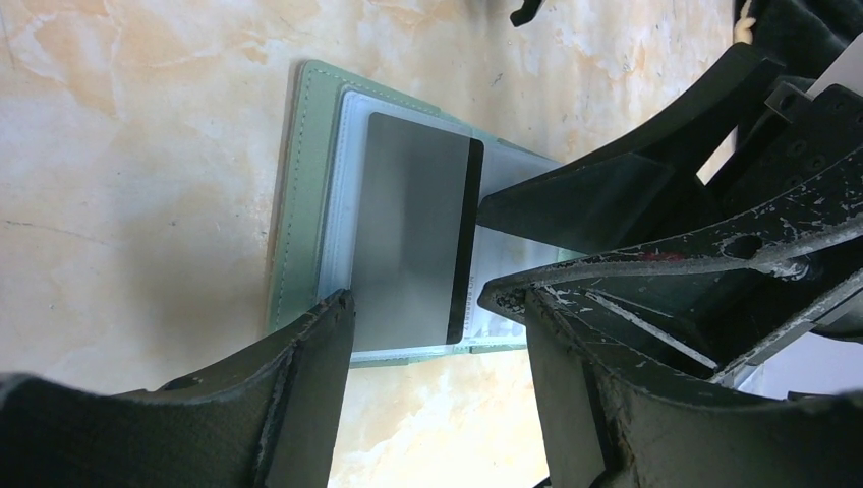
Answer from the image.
Moving straight along its axis, the tool tip reaches the level of the sage-green card holder at (296, 193) after 2.5 cm.
The arm's lateral step to align the jaws with the sage-green card holder at (296, 193) is 4.7 cm to the left.
